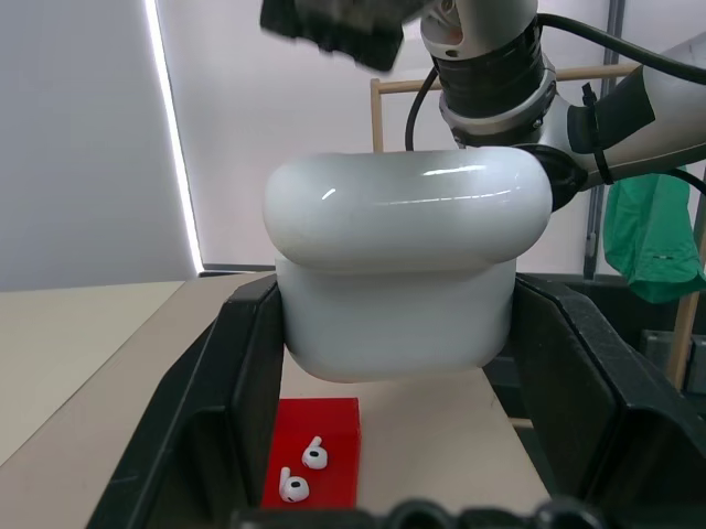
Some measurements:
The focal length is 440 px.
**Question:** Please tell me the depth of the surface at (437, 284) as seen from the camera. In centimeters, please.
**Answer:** 8.6 centimetres

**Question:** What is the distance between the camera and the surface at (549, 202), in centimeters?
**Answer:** 7.8 centimetres

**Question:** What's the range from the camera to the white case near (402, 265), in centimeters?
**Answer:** 7.8 centimetres

